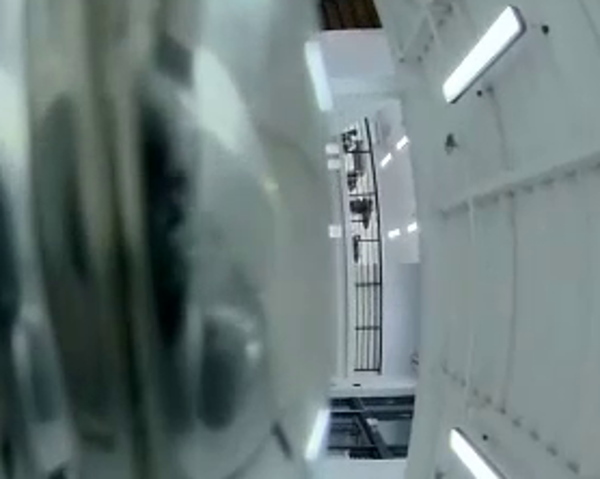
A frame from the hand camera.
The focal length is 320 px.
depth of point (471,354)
approx. 10.6 ft
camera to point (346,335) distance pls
approx. 26.4 ft
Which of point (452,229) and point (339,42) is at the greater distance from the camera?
point (339,42)
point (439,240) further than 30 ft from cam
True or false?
false
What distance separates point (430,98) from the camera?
approx. 11.8 ft
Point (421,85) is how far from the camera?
approx. 12.2 ft
